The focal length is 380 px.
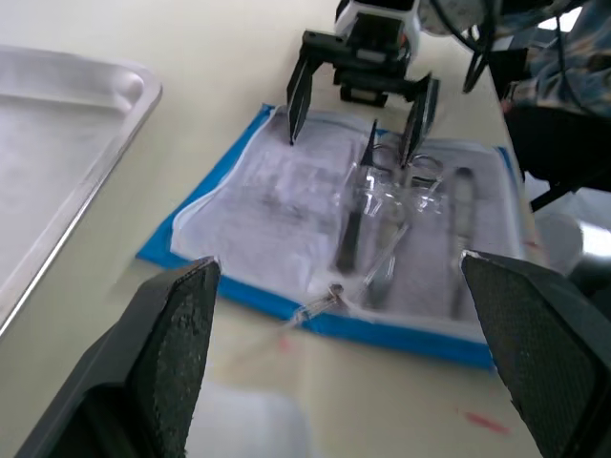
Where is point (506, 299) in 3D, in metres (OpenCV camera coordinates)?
(0.043, 0.015, 0.080)

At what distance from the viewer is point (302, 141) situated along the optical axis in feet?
0.82

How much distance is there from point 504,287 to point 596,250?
1.542 feet

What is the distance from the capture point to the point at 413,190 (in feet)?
0.74

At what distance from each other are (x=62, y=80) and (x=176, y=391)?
10.67 inches

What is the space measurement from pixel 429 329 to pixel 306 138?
147 mm

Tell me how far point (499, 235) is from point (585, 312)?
0.15 meters

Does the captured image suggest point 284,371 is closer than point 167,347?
No

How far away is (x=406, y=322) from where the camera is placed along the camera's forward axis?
6.52 inches

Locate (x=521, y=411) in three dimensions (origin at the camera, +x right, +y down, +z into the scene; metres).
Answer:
(0.044, 0.037, 0.077)

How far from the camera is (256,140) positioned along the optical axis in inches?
9.59

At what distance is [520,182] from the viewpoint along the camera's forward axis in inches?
9.38

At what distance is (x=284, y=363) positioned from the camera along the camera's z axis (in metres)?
0.16

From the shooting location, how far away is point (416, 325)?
0.540 ft

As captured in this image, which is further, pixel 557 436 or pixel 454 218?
pixel 454 218

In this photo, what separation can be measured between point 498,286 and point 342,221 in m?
0.13

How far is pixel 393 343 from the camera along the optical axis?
160mm

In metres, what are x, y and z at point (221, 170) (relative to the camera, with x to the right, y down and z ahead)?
(-0.050, -0.036, 0.223)

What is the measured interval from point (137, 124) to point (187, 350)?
20.3 cm

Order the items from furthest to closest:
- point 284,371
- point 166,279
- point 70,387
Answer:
point 284,371
point 166,279
point 70,387

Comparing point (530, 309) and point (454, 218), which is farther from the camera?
point (454, 218)

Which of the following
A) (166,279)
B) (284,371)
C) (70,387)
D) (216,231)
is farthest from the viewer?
(216,231)

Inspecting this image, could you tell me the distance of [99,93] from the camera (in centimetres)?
26.0
